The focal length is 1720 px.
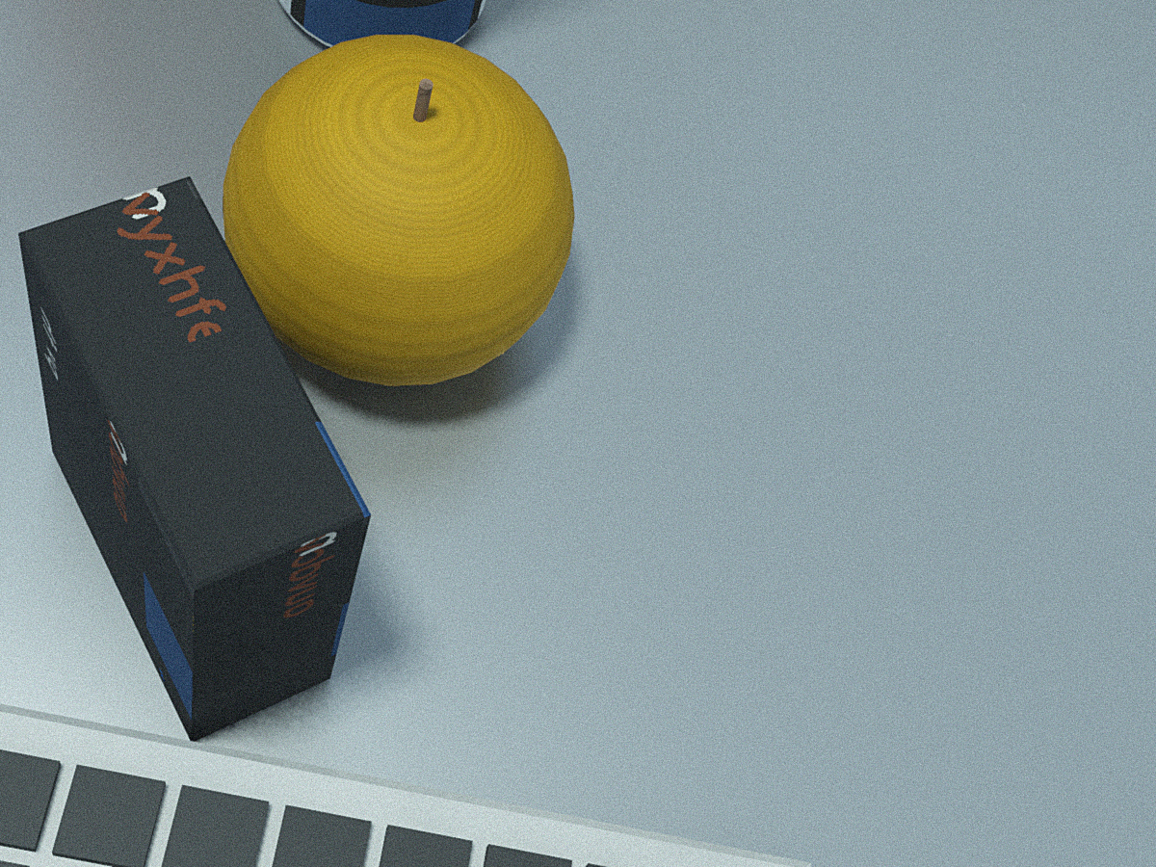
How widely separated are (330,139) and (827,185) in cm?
14.7

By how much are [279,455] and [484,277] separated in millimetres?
74

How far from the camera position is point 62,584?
34.0cm

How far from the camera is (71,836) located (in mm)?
303

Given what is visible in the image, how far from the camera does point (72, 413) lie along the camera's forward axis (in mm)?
301

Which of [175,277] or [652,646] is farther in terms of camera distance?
[652,646]

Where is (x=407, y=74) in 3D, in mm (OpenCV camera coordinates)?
(-33, -69, 330)

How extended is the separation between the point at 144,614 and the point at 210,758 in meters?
0.029

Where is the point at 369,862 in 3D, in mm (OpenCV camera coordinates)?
(-38, 79, 315)

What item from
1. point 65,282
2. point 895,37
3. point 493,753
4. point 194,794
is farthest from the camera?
point 895,37

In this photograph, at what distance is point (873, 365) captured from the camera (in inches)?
15.82

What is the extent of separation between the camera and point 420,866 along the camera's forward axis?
313 mm

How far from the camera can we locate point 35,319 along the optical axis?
298 mm

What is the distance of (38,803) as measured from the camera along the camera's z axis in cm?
30.4

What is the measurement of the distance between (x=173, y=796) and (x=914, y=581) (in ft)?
0.544

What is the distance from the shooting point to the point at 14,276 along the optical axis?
367 millimetres

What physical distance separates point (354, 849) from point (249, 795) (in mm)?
22

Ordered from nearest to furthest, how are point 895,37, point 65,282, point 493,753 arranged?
1. point 65,282
2. point 493,753
3. point 895,37

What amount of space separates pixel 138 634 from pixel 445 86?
12.3 centimetres

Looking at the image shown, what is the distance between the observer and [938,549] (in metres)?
0.384

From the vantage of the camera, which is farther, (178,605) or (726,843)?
(726,843)

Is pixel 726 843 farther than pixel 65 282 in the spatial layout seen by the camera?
Yes

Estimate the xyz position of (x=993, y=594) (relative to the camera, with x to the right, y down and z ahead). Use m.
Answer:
(0.092, 0.036, 0.382)
